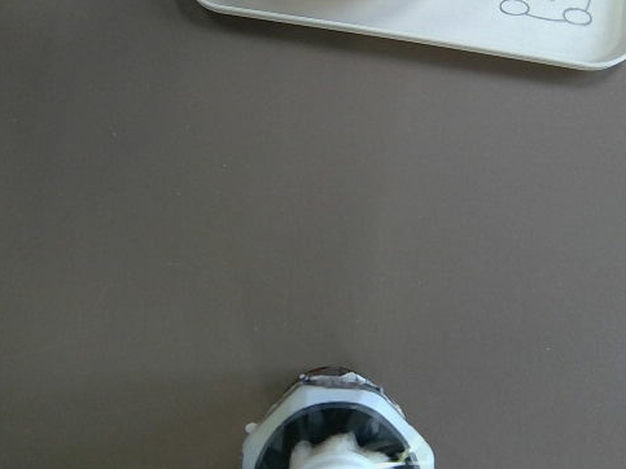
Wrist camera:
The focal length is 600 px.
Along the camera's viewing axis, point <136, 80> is 39.5 centimeters out.
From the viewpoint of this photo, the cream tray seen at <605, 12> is 39.3 centimeters away.
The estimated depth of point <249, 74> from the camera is 39.3 centimeters.
